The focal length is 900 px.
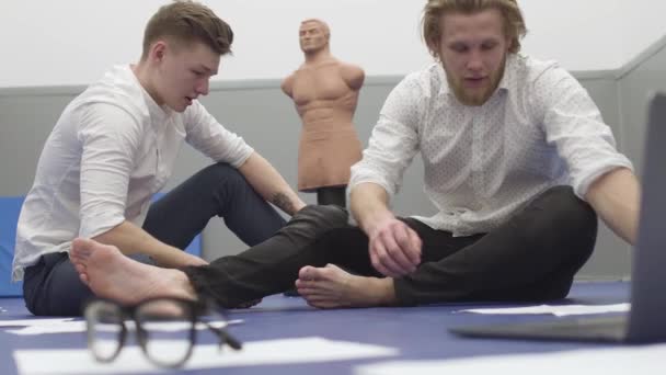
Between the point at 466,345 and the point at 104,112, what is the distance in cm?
102

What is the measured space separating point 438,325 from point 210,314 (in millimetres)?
472

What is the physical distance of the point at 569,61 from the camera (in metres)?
3.73

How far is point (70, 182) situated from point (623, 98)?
241cm

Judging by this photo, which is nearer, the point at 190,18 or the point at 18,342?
the point at 18,342

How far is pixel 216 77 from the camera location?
3.70m

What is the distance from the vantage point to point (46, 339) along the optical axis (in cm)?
105

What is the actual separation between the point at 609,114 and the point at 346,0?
1.18 m

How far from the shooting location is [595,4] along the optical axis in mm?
3793

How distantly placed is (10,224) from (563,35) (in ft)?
7.59

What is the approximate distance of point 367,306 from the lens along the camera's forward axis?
1479 mm

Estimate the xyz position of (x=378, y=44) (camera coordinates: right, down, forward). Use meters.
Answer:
(0.19, -0.60, 3.77)

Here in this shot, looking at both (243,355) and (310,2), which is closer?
(243,355)

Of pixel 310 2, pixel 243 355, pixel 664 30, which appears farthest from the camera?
pixel 310 2

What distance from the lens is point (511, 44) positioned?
1.58m

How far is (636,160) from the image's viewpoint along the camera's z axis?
327 cm

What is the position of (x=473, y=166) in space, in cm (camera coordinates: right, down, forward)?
(25, -4, 158)

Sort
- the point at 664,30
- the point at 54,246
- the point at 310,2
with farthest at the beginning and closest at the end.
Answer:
the point at 310,2 → the point at 664,30 → the point at 54,246

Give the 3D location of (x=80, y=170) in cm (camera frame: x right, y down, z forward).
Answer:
(-46, -3, 165)

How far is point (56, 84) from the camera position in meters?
3.62

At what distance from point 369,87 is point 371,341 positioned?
8.63 ft

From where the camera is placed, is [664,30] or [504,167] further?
[664,30]

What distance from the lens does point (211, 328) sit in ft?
2.23
